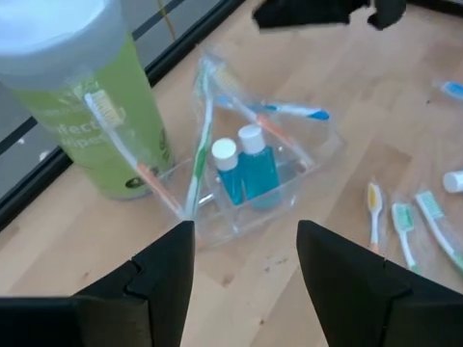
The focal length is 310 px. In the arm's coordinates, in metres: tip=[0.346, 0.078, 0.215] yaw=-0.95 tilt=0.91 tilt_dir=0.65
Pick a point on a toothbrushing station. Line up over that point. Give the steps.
Toothbrushing station: pixel (266, 188)
Going straight down, the gripper lands at: (237, 318)
Error right in the image ≈ 0.033 m
Error up in the image ≈ 0.113 m
Image right, in the arm's axes = (cos(yaw), sin(yaw)) = (cos(-0.95), sin(-0.95)) = (0.582, -0.813)
Image up, in the arm's axes = (-sin(yaw), cos(yaw)) = (0.813, 0.582)
Move = error right × image right + error up × image up = 0.033 × (0.582, -0.813) + 0.113 × (0.813, 0.582) = (0.111, 0.039) m
New position = tip + move = (0.346, 0.078) + (0.111, 0.039) = (0.457, 0.117) m
Distance to move = √(0.111² + 0.039²) = 0.118 m
Already lined up (within 0.02 m)? 0.118 ≥ 0.02, so no
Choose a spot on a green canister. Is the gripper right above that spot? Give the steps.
Green canister: pixel (88, 115)
Going straight down, the gripper lands at: (237, 318)
Error right in the image ≈ -0.112 m
Error up in the image ≈ 0.125 m
Image right, in the arm's axes = (cos(yaw), sin(yaw)) = (cos(-0.95), sin(-0.95)) = (0.582, -0.813)
Image up, in the arm's axes = (-sin(yaw), cos(yaw)) = (0.813, 0.582)
Move = error right × image right + error up × image up = -0.112 × (0.582, -0.813) + 0.125 × (0.813, 0.582) = (0.036, 0.164) m
New position = tip + move = (0.346, 0.078) + (0.036, 0.164) = (0.382, 0.242) m
Distance to move = √(0.036² + 0.164²) = 0.168 m
Lined up (within 0.02 m)? 0.168 ≥ 0.02, so no
